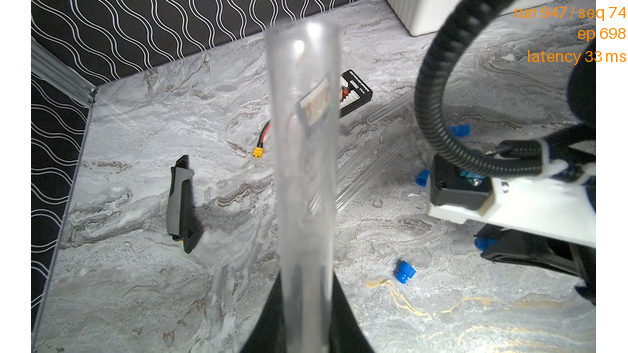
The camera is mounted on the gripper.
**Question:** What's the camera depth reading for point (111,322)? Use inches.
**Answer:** 9.7 inches.

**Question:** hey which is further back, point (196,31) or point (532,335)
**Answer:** Point (196,31).

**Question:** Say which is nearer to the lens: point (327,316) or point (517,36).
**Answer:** Point (327,316).

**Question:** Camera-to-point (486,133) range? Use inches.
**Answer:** 12.0 inches.

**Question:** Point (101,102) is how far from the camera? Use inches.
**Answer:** 17.0 inches.

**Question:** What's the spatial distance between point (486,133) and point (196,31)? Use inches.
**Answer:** 24.7 inches.

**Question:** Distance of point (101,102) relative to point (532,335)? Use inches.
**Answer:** 30.7 inches.

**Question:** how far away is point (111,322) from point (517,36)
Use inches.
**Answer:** 31.2 inches.

